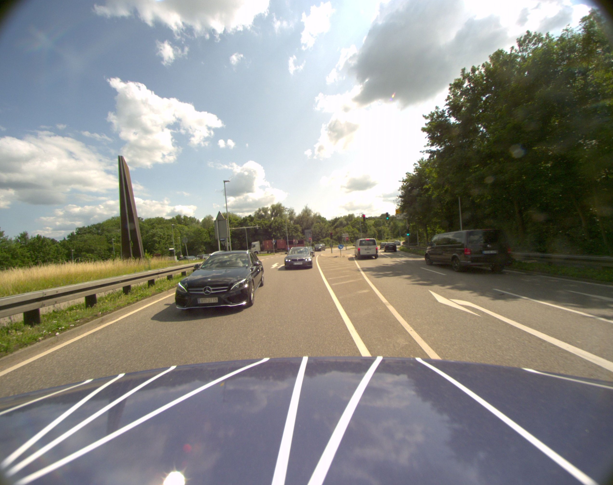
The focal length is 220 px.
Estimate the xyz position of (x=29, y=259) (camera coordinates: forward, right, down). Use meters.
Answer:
(53.74, -68.09, 4.15)

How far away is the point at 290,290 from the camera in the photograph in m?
8.01

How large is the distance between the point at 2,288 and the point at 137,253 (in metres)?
15.1

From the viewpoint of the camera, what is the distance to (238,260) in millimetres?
6986

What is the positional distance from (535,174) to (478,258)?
5866 mm

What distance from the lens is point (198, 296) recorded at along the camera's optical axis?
16.5ft

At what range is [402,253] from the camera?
100 ft

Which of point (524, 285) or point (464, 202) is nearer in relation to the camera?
point (524, 285)

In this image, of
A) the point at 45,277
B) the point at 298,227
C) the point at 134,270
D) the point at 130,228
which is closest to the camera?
the point at 45,277

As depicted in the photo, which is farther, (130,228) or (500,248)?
(130,228)

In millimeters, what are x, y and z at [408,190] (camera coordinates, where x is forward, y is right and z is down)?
(27002, 12490, -6342)

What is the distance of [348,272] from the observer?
12.4 metres

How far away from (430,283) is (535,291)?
2.83 m

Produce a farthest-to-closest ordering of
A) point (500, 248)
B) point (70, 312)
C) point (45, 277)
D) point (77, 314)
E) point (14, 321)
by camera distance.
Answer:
1. point (45, 277)
2. point (500, 248)
3. point (70, 312)
4. point (77, 314)
5. point (14, 321)

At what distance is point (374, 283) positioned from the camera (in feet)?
28.8

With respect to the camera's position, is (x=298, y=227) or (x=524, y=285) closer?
(x=524, y=285)

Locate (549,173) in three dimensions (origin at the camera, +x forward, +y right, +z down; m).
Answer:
(10.15, 11.10, -3.13)

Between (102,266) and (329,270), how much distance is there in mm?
14949

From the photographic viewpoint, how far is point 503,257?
343 inches

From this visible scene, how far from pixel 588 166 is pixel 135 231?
3340 centimetres

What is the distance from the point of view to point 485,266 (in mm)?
8765

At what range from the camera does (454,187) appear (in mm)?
17190

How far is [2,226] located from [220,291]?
81.8 meters
